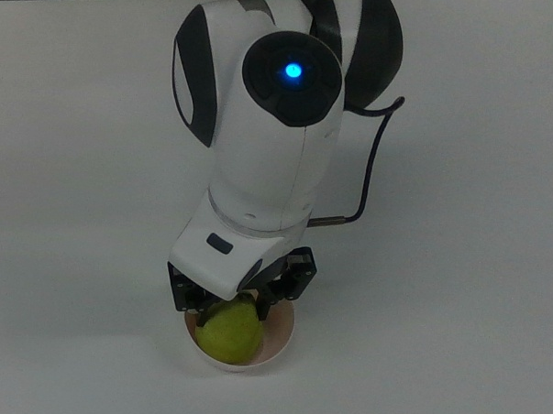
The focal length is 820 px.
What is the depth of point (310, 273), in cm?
77.4
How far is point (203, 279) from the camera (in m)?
0.648
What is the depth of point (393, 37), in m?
0.629
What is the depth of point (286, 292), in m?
0.813
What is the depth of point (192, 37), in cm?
61.7
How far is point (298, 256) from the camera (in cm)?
77.7
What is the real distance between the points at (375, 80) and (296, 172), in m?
0.125
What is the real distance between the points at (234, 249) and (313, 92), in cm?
15.0
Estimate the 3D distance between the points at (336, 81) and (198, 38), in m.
0.121
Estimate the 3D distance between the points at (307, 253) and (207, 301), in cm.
10.6
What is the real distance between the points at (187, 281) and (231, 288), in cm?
13.4
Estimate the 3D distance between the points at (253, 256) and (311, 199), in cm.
6.3
